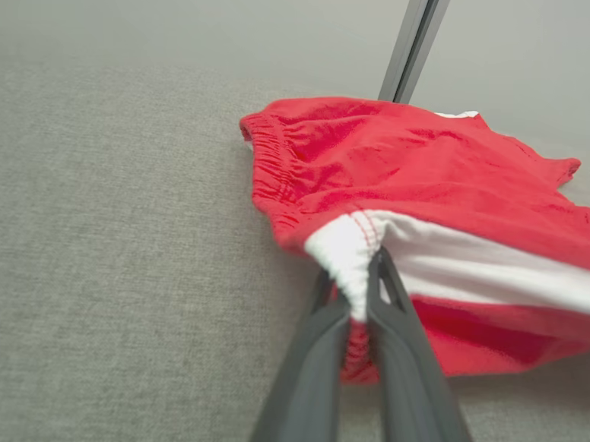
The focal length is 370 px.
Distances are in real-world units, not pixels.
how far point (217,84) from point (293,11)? Straight line: 354 millimetres.
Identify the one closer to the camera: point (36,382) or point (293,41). Point (36,382) is in front.
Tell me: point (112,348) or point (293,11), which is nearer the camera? That's point (112,348).
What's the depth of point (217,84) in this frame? 332 millimetres from the camera.
